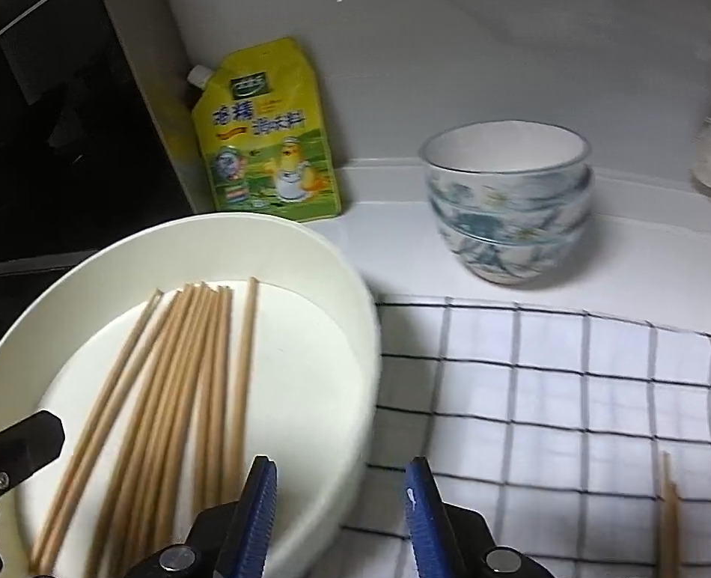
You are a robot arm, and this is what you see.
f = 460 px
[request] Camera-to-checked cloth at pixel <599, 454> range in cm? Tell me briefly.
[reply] Approximately 22.5 centimeters.
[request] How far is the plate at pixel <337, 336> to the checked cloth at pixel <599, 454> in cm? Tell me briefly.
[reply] Around 17.7 centimeters.
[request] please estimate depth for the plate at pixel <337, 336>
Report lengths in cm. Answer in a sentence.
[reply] That's 29.1 centimeters.
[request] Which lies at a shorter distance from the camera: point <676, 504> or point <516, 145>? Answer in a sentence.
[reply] It's point <676, 504>.
